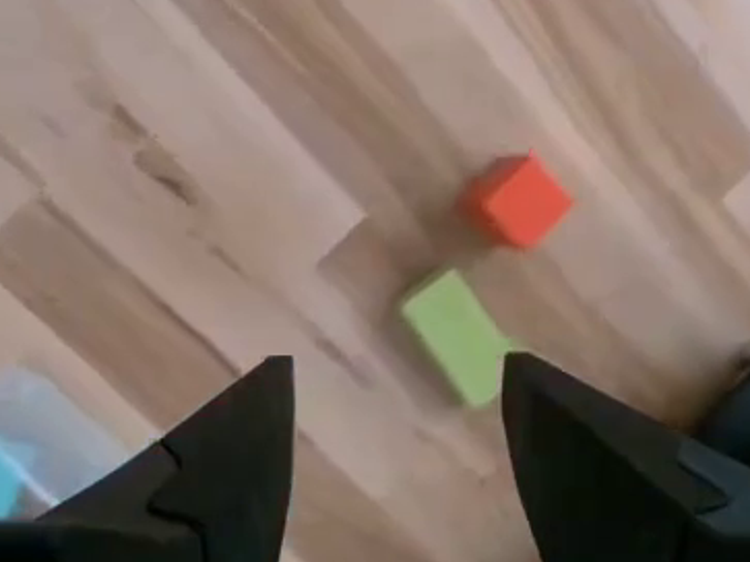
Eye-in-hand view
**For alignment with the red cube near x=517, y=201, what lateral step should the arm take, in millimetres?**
My estimate is 61 mm right.

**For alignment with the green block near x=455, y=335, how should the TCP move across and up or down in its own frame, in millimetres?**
Go 38 mm right and 78 mm down.

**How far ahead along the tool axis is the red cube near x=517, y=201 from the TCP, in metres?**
Around 0.173 m to go.

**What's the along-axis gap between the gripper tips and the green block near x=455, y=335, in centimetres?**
I'd say 17.1 cm.

